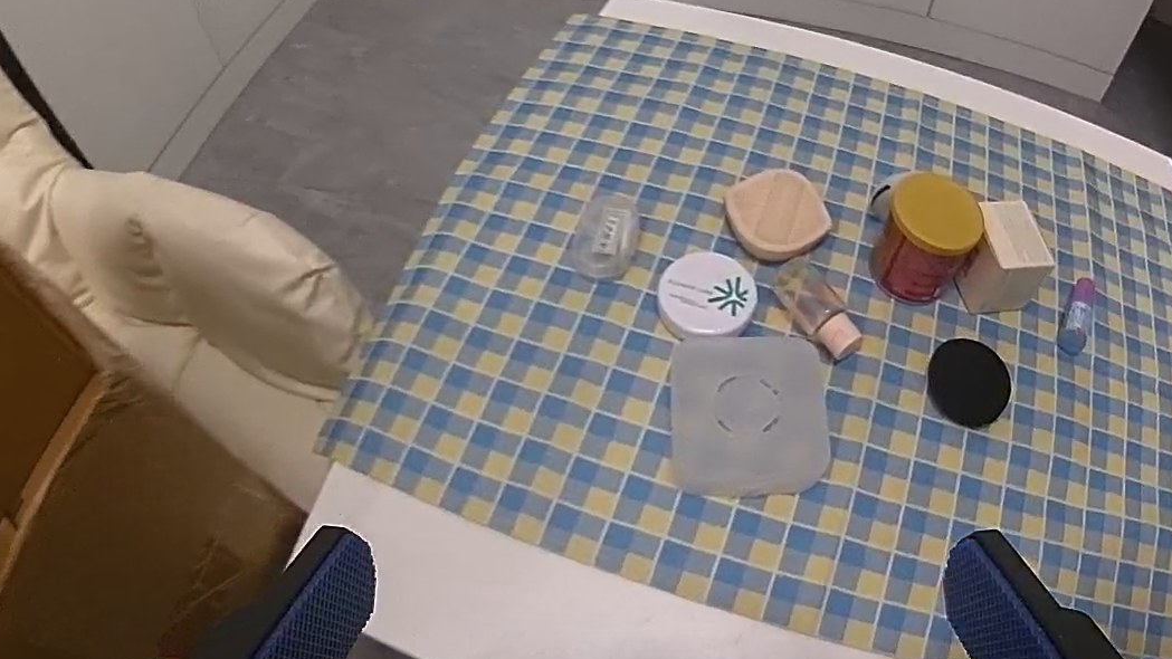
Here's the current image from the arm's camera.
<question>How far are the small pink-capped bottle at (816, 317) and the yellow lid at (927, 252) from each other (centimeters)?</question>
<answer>7.4 centimeters</answer>
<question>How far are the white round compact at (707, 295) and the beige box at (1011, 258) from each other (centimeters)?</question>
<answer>18.1 centimeters</answer>
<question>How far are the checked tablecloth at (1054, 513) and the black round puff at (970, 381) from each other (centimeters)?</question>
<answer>9.4 centimeters</answer>
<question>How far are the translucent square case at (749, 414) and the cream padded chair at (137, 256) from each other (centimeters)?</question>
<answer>41.5 centimeters</answer>
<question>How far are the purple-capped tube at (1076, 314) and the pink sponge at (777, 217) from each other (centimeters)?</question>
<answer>20.7 centimeters</answer>
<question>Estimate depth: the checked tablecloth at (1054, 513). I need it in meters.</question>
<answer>0.337 meters</answer>
